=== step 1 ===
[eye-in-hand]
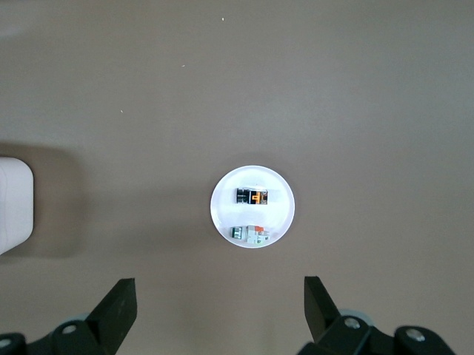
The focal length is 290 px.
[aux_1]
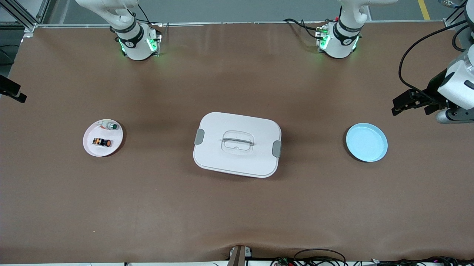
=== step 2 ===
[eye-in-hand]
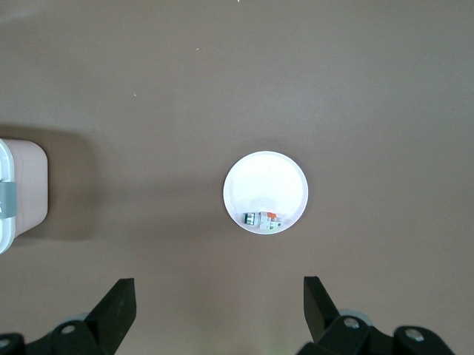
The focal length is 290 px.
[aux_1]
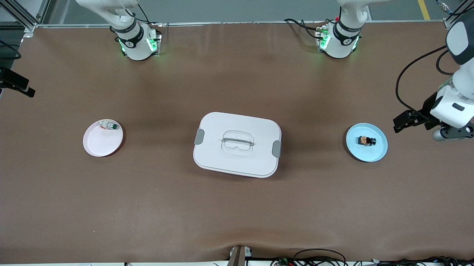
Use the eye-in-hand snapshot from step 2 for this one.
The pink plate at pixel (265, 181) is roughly 18.6 cm across.
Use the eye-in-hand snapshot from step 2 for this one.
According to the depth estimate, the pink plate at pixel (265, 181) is 63.6 cm from the camera.
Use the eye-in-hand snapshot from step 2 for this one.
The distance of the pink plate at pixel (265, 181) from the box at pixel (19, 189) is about 48.0 cm.
